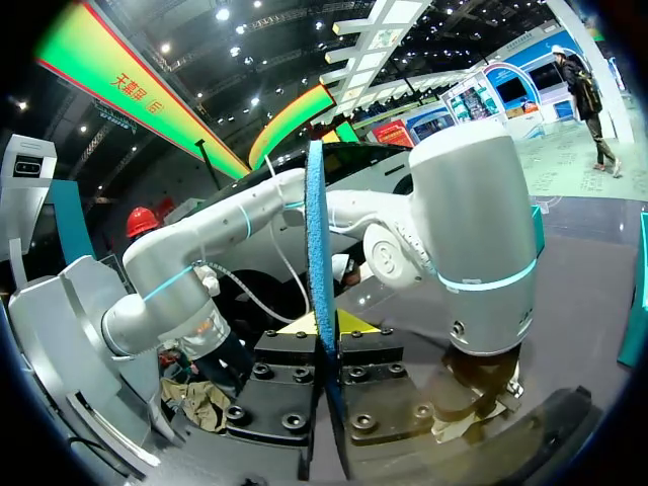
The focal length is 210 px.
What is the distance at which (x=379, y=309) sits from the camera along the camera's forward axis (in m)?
0.727

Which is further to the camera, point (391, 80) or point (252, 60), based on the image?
point (391, 80)

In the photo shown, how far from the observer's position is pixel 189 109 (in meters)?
4.186

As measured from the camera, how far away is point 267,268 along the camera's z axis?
256.9cm

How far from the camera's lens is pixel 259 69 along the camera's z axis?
4588mm

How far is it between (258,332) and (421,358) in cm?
264.5

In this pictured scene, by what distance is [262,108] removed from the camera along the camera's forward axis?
20.090ft

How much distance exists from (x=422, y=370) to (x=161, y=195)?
26.886 feet

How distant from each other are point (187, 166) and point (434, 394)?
313.32 inches

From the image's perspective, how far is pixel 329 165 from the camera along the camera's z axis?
2677mm

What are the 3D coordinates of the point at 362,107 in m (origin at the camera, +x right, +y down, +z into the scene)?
(1.281, -4.703, 7.008)

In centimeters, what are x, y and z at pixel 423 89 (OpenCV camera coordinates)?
(377.7, -572.1, 653.4)

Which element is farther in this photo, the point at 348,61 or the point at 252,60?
the point at 348,61

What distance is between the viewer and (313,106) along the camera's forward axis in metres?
6.193

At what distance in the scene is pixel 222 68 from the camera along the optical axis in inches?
152.03

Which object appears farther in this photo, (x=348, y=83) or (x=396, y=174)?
(x=348, y=83)

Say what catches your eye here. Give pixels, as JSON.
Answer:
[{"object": "insole", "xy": [315, 244]}]

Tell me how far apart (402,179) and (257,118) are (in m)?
5.919
